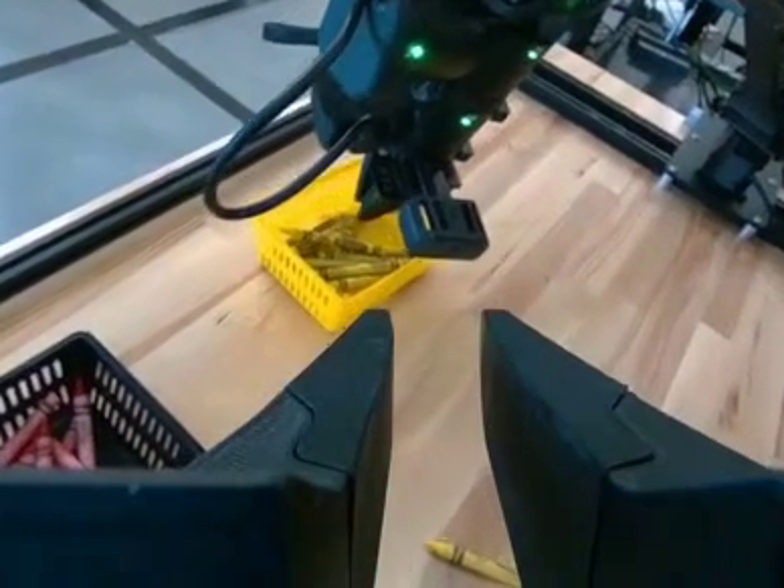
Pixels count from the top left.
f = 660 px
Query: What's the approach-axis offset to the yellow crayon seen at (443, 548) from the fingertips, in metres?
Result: 0.217 metres
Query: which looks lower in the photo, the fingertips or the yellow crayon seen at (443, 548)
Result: The yellow crayon seen at (443, 548)
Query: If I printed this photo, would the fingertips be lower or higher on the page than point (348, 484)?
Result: Higher
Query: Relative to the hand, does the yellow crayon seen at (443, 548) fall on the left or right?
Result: Right
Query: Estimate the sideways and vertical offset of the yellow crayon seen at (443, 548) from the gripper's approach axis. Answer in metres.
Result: Right by 0.027 metres / down by 0.269 metres
